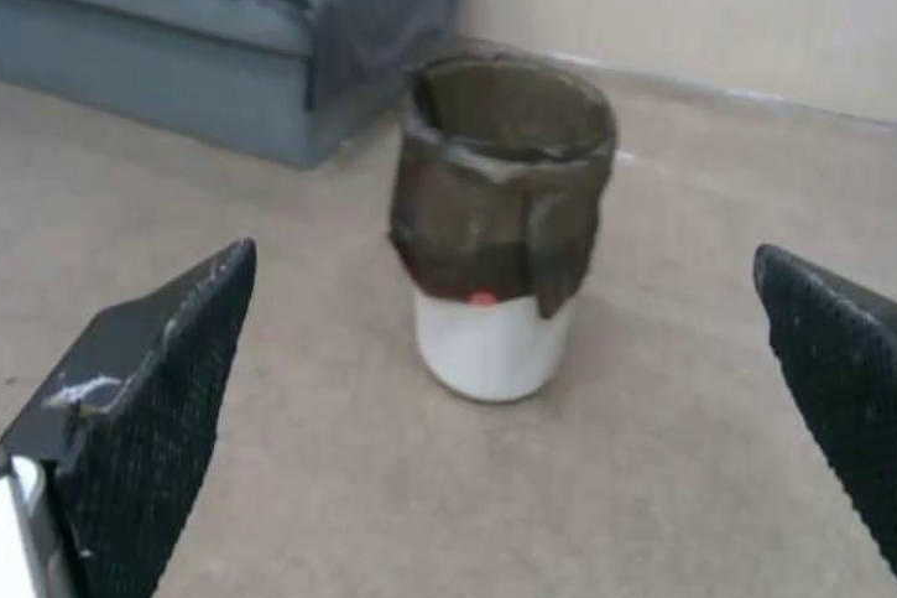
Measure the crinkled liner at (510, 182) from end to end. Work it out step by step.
Actual size ≈ 21.0 cm
Edges: (400, 162), (599, 199)
Apparent size = √((599 − 400)² + (199 − 162)²) = 202 px
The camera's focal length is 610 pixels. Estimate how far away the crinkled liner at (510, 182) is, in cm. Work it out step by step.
Distance from the camera = focal length × actual size ÷ apparent size = 610 × 21.0 ÷ 202 = 63.4 cm
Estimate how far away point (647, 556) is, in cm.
58.2
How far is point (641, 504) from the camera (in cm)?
62.5
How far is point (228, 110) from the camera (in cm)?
108.8
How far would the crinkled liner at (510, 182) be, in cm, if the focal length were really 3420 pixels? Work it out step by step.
Distance from the camera = focal length × actual size ÷ apparent size = 3420 × 21.0 ÷ 202 = 355.5 cm
